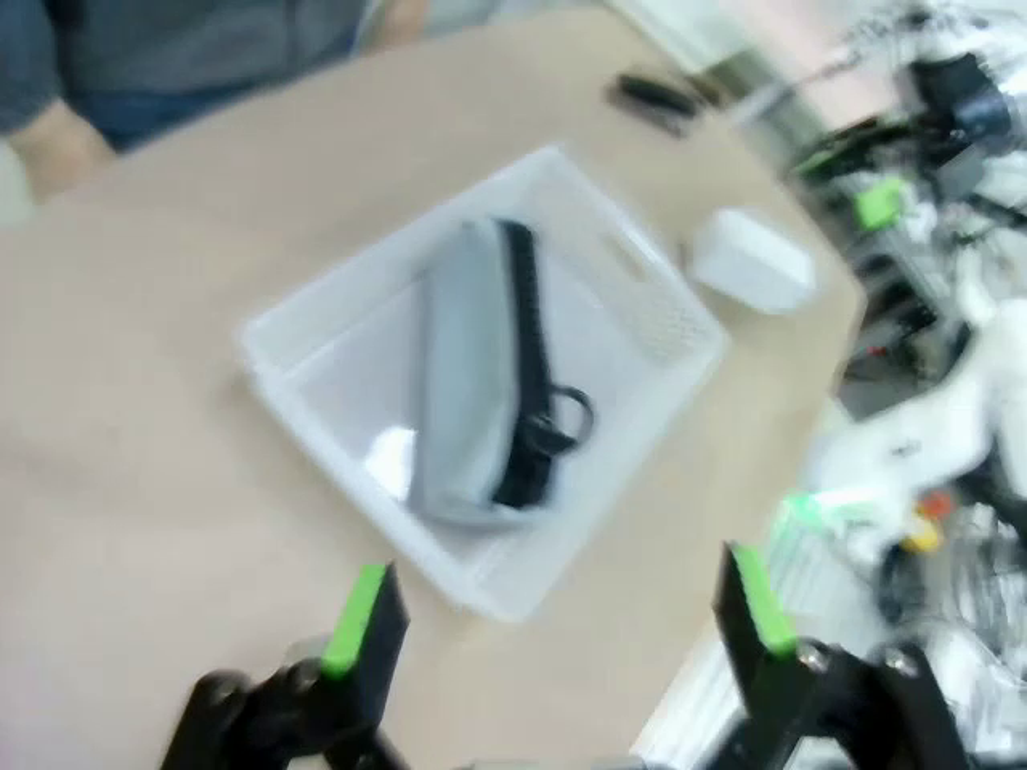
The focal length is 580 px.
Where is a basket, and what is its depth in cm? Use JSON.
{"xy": [305, 377], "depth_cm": 36.1}
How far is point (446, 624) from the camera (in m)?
0.356
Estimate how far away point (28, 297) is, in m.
0.281
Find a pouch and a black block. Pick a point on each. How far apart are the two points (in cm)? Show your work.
Pouch: at (474, 385), depth ≈ 35.7 cm
Black block: at (658, 97), depth ≈ 67.4 cm
Difference in the image plane ≈ 45.1 cm
Depth difference = 67.4 - 35.7 = 31.7 cm
Total distance = √(difference in the image plane² + depth difference²) = √(45.1² + 31.7²) = 55.1 cm
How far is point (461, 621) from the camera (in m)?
0.361
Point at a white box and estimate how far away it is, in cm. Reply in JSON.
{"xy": [755, 260], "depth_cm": 54.1}
